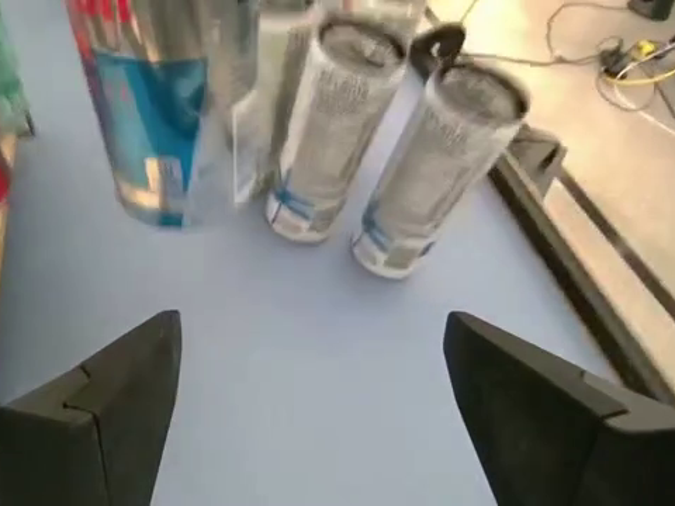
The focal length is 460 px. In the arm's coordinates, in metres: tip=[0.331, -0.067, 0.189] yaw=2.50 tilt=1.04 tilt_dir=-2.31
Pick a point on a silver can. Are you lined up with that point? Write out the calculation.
Silver can: pixel (473, 106)
Spot straight below the gripper: (246, 492)
Offset right in the picture: about 0.098 m
Offset up in the picture: about 0.157 m
Picture right, in the arm's axes = (cos(yaw), sin(yaw)) = (cos(2.50), sin(2.50)) = (-0.801, 0.598)
Picture up, in the arm's axes = (-sin(yaw), cos(yaw)) = (-0.598, -0.801)
Move = offset right * picture right + offset up * picture up = 0.098 * (-0.801, 0.598) + 0.157 * (-0.598, -0.801) = (-0.172, -0.067) m
New position = tip + move = (0.331, -0.067) + (-0.172, -0.067) = (0.159, -0.134) m
Length of the move = sqrt((-0.172)^2 + (-0.067)^2) = 0.185 m
Lined up (within 0.02 m)? 0.185 >= 0.02, so no
